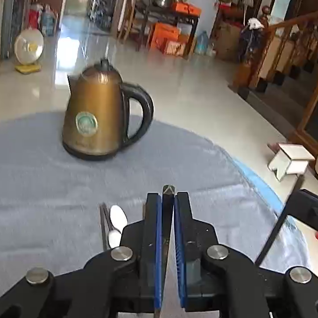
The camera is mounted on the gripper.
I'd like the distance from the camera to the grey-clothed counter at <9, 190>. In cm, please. about 48.3 cm
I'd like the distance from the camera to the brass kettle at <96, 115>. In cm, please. about 59.3 cm
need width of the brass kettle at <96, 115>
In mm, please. about 207 mm
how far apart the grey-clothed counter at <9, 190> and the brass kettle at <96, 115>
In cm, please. about 25.5 cm
